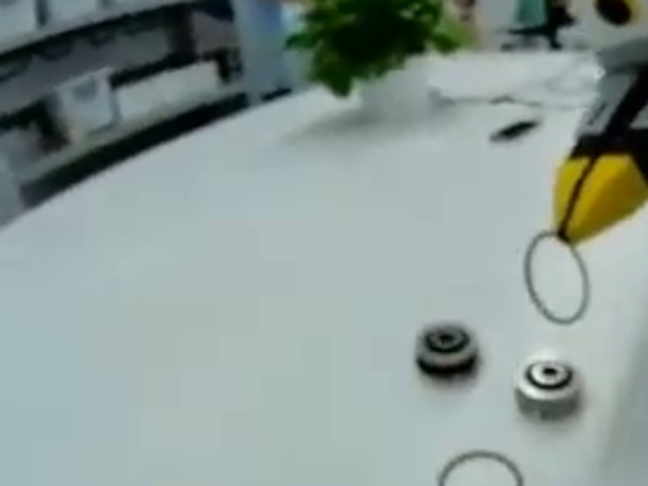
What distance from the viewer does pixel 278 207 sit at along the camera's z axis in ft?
2.099

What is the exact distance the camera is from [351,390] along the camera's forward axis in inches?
12.41

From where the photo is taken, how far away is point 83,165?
251.3 centimetres

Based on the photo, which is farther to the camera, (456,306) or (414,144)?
(414,144)

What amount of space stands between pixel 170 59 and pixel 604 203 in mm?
3027

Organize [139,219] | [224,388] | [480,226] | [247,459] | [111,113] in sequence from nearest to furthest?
[247,459], [224,388], [480,226], [139,219], [111,113]

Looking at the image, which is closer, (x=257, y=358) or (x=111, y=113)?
(x=257, y=358)

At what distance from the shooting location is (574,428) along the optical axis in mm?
242

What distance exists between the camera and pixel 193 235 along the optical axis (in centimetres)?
61.5

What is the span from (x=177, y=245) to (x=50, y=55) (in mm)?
2364

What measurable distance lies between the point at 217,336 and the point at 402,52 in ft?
2.162

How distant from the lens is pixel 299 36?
2.904 ft

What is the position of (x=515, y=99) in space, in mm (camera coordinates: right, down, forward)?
(393, -311, 973)

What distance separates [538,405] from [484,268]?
178 mm

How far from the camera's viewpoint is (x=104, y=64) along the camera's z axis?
2.522 m

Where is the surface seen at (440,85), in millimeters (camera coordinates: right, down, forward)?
(287, -411, 1225)

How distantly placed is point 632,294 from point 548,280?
0.236 ft

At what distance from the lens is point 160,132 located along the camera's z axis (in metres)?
2.817

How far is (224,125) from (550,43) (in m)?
1.604

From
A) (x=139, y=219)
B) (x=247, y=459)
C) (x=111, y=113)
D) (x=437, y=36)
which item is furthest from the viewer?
(x=111, y=113)

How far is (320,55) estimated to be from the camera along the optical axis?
0.907 metres

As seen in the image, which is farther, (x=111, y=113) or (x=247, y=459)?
(x=111, y=113)

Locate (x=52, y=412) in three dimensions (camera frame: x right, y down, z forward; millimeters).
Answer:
(-233, 131, 355)
